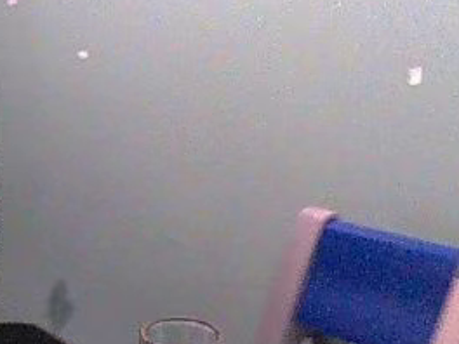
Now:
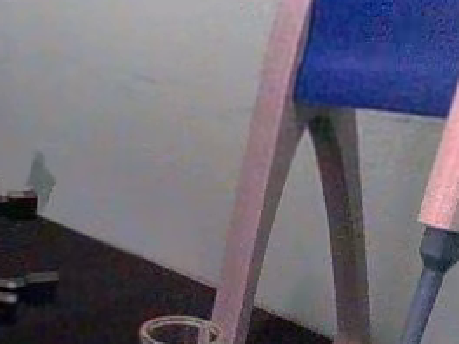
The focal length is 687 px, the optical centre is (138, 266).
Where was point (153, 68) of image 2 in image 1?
[175, 232]
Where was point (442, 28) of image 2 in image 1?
[420, 295]
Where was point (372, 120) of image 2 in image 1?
hidden
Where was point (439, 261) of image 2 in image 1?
out of view
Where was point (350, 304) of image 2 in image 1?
out of view
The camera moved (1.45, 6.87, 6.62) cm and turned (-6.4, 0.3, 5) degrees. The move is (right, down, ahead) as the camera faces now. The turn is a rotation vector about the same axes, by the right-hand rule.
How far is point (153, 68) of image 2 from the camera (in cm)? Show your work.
In image 1: (175, 232)
Lens distortion: small
Corrected for the turn = (175, 232) rotated by (6.4, -0.3, -5) degrees = (165, 151)
Parallax in y = 151 - 68 = 83 px
Pixels from centre = 151 - 266 = -115 px
Depth = (focal length * move down - pixels from centre * move ahead) / parallax = (687 * 6.87 - (-115) * 6.62) / 83 = (4719.69 - (-761.3)) / 83 = 5480.99 / 83 = 66.0 cm
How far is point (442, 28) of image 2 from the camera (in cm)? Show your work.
In image 1: (420, 295)
Lens distortion: small
Corrected for the turn = (420, 295) rotated by (6.4, -0.3, -5) degrees = (415, 194)
Parallax in y = 194 - 28 = 166 px
Pixels from centre = 194 - 266 = -72 px
Depth = (focal length * move down - pixels from centre * move ahead) / parallax = (687 * 6.87 - (-72) * 6.62) / 166 = (4719.69 - (-476.64)) / 166 = 5196.33 / 166 = 31.3 cm
